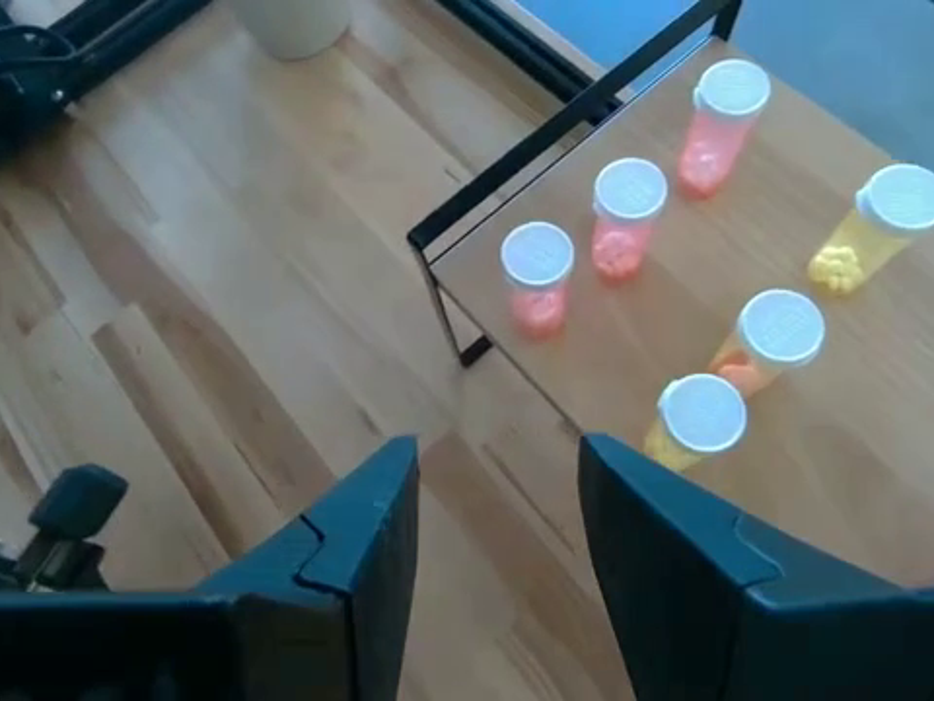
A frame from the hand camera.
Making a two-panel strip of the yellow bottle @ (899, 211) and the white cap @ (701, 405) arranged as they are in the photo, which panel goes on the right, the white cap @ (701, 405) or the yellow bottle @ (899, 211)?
the yellow bottle
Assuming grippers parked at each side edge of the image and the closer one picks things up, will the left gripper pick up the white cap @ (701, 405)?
no
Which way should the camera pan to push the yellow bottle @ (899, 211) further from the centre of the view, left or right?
left
